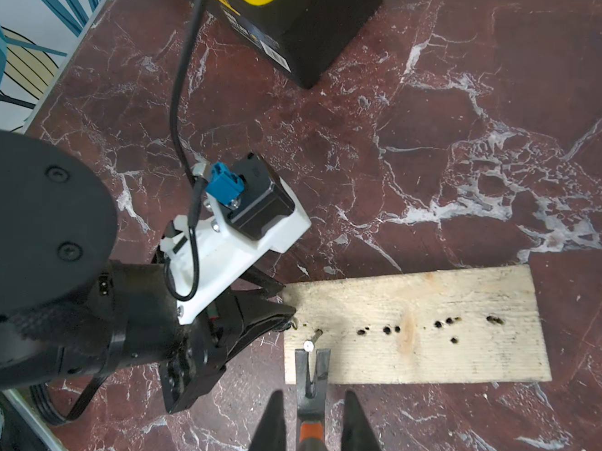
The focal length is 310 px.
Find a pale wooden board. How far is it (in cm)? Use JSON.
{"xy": [497, 352], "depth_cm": 23.0}
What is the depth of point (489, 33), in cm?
31.8
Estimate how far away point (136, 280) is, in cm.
17.2
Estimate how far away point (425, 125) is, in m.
0.32
